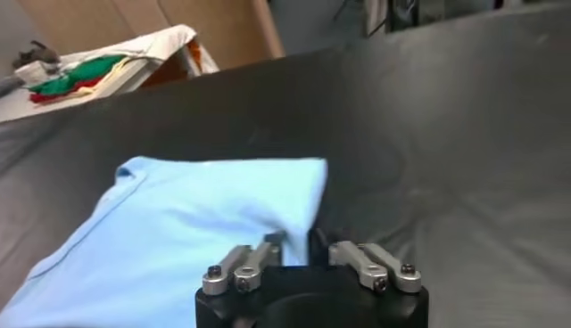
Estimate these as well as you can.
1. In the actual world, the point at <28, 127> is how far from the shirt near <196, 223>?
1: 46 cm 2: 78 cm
2
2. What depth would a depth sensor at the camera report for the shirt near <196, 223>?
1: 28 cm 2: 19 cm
1
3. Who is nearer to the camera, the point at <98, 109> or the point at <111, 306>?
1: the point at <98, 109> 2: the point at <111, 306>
2
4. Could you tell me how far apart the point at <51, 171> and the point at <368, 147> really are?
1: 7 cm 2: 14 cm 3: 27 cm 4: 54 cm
4
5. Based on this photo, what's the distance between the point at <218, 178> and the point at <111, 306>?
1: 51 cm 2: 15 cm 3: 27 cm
2
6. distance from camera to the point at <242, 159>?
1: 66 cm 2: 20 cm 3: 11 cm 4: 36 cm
4
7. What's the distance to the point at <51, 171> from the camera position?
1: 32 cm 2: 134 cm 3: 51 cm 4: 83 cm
3
